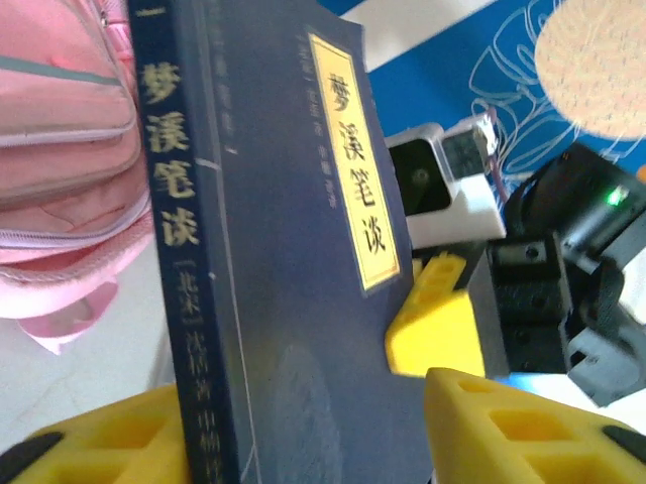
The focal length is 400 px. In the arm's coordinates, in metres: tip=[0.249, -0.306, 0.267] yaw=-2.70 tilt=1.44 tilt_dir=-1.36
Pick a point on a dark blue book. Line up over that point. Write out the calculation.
Dark blue book: at (284, 246)
Going straight down, the gripper lands at: (315, 393)
Offset right in the image ≈ -0.027 m
Offset up in the image ≈ 0.022 m
Image right, in the arm's axes = (cos(yaw), sin(yaw)) = (cos(-2.70), sin(-2.70)) = (-0.904, -0.427)
Image up, in the arm's axes = (-sin(yaw), cos(yaw)) = (0.427, -0.904)
Move = offset right × image right + offset up × image up = -0.027 × (-0.904, -0.427) + 0.022 × (0.427, -0.904) = (0.034, -0.008) m
Goal = tip + move = (0.249, -0.306) + (0.034, -0.008) = (0.283, -0.314) m
Distance to move = √(0.034² + (-0.008)²) = 0.035 m
Lined up before the move (within 0.02 m)? 0.035 ≥ 0.02, so no
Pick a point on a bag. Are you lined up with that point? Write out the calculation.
Bag: at (75, 201)
Going straight down, the gripper lands at: (315, 393)
Offset right in the image ≈ -0.031 m
Offset up in the image ≈ 0.184 m
Image right, in the arm's axes = (cos(yaw), sin(yaw)) = (cos(-2.70), sin(-2.70)) = (-0.904, -0.427)
Image up, in the arm's axes = (-sin(yaw), cos(yaw)) = (0.427, -0.904)
Move = offset right × image right + offset up × image up = -0.031 × (-0.904, -0.427) + 0.184 × (0.427, -0.904) = (0.107, -0.153) m
Goal = tip + move = (0.249, -0.306) + (0.107, -0.153) = (0.356, -0.459) m
Distance to move = √(0.107² + (-0.153)²) = 0.187 m
Lined up (within 0.02 m)? 0.187 ≥ 0.02, so no
